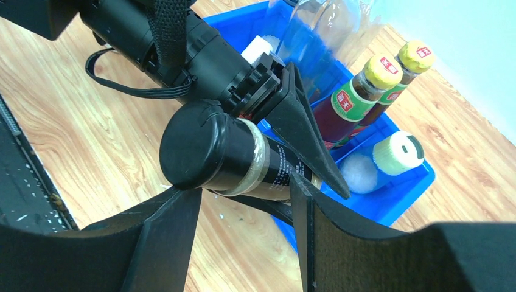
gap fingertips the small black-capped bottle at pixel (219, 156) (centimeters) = 5.1
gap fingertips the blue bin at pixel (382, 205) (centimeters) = 25.4
